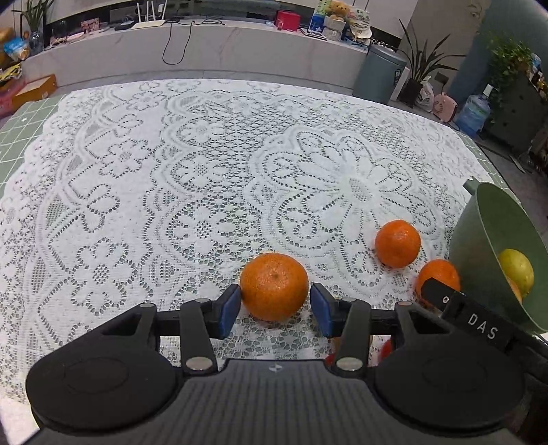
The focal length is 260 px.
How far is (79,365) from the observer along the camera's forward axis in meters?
0.047

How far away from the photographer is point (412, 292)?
0.216 metres

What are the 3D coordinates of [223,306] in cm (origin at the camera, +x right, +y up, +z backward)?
(-2.3, -3.5, -11.1)

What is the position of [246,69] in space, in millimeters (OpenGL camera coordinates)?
(-177, 981, -1353)

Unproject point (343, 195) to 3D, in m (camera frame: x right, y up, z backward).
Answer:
(0.074, 0.036, -0.267)

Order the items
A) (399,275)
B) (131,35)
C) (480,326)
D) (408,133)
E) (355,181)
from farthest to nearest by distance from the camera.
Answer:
(131,35), (408,133), (355,181), (399,275), (480,326)

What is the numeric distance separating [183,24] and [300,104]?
4.287 ft

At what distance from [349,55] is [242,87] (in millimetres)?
1406

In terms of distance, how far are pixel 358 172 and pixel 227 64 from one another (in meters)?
1.417

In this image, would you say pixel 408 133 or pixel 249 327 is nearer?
pixel 249 327

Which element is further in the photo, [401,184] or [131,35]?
[131,35]

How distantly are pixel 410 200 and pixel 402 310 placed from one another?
251 millimetres

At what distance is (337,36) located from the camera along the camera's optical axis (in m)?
1.320

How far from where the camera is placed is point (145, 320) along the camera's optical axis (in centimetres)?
8.0

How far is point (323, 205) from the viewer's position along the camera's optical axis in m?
0.254

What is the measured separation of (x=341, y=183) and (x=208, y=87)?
271 millimetres

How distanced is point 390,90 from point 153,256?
5.524ft

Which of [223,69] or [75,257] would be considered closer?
[75,257]

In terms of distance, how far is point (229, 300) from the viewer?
12.1 centimetres

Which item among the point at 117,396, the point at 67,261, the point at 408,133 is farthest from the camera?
the point at 408,133

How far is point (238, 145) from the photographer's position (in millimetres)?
285

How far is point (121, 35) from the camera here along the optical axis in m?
0.953

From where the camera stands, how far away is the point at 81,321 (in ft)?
0.464
